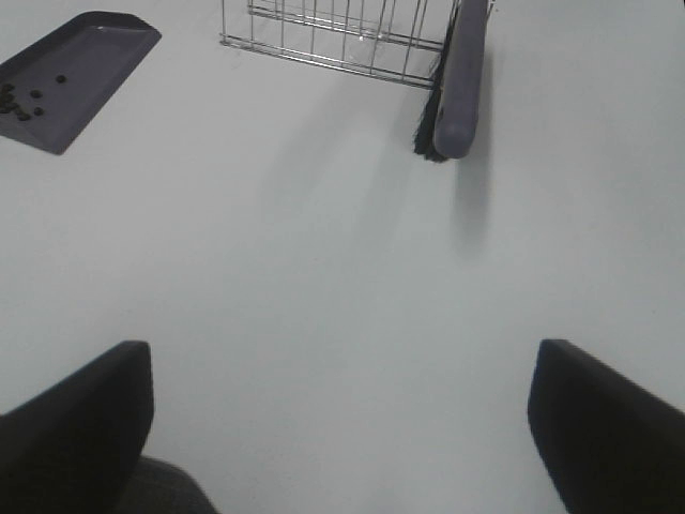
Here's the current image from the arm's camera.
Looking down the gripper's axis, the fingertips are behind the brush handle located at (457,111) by 26 cm.
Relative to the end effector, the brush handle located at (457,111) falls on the right.
